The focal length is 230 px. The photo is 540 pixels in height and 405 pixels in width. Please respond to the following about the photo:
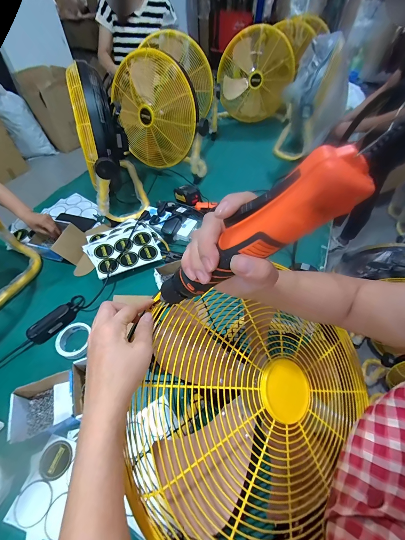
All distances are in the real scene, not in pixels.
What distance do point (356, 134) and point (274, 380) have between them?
4.237 ft

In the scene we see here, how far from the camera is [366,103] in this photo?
3.839 ft

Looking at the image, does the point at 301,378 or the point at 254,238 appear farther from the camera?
the point at 301,378

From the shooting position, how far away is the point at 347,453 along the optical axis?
0.26 metres

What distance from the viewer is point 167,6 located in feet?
4.10

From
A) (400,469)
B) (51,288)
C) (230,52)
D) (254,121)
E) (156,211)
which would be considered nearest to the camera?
(400,469)

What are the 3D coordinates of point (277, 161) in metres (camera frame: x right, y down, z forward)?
(0.387, -0.560, 1.209)

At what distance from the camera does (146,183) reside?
1261 mm

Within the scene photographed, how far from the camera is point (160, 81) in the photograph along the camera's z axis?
96.1cm

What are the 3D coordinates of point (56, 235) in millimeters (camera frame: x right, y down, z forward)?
(-527, -125, 842)

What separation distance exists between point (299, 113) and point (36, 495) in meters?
1.55

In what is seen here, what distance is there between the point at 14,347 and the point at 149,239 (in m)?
0.52

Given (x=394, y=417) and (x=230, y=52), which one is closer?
(x=394, y=417)

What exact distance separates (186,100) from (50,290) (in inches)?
35.76

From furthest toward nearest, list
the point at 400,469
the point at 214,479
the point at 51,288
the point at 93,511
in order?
1. the point at 51,288
2. the point at 214,479
3. the point at 400,469
4. the point at 93,511

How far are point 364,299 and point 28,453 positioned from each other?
76.8 cm

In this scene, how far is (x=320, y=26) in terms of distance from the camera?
4.096ft

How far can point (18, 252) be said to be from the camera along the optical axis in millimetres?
864

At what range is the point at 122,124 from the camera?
110.1 centimetres

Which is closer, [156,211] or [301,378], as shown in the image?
[301,378]

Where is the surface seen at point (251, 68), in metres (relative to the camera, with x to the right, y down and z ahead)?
(0.280, -1.148, 1.325)

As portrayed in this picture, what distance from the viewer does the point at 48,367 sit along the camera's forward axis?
0.65 m

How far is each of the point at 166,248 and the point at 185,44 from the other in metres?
1.05
